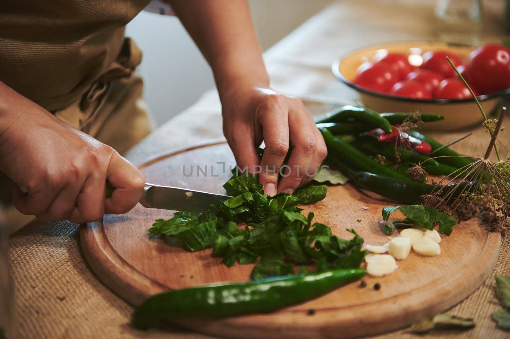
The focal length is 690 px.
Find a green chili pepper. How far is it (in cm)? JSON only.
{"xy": [241, 297], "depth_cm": 48.3}
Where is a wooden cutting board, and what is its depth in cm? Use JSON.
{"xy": [331, 310], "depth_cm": 49.0}
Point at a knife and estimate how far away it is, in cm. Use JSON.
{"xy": [179, 198], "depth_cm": 59.0}
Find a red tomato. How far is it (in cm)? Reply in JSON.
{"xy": [376, 77], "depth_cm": 80.5}
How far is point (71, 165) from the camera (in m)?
0.53
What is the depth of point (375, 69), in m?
0.81
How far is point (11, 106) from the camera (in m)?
0.52
